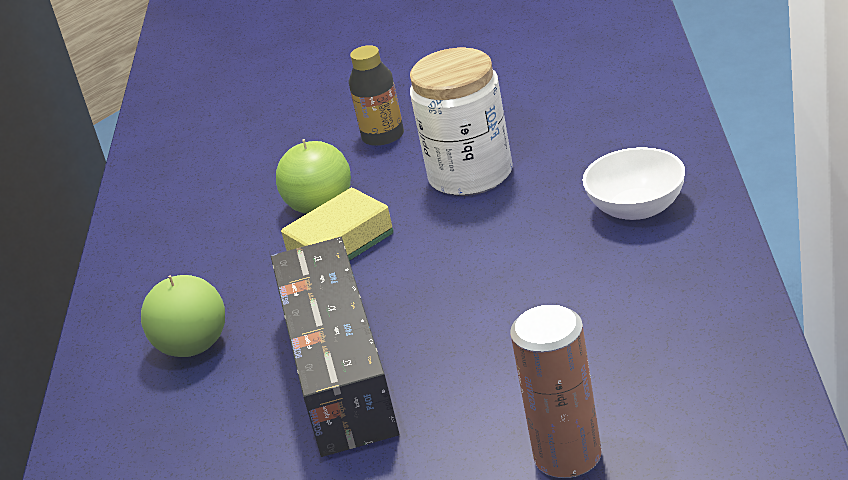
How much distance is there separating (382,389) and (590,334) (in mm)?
203

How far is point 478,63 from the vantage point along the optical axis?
4.842 feet

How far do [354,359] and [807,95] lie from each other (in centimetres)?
112.9

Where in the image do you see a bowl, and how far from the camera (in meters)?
(634,182), 1.473 meters

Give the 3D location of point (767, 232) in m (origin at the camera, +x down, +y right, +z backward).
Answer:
(-0.015, 0.672, -2.980)

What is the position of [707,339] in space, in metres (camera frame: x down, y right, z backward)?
(0.083, 0.237, -1.275)

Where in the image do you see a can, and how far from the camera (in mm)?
[556, 390], 1115 mm

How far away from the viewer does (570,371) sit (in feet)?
3.639

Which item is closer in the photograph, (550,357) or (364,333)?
(550,357)

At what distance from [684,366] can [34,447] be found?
560 mm

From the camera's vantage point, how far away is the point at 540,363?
3.615ft

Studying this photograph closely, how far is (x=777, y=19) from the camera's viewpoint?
3674 mm

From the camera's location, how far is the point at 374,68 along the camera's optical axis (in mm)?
1592

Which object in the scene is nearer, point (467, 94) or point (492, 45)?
point (467, 94)

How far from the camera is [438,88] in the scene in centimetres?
145.2

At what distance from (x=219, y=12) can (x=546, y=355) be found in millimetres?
1029

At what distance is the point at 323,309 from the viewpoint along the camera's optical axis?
1292mm

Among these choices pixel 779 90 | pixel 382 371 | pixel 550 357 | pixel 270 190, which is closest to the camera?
pixel 550 357

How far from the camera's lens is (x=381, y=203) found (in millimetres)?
1475
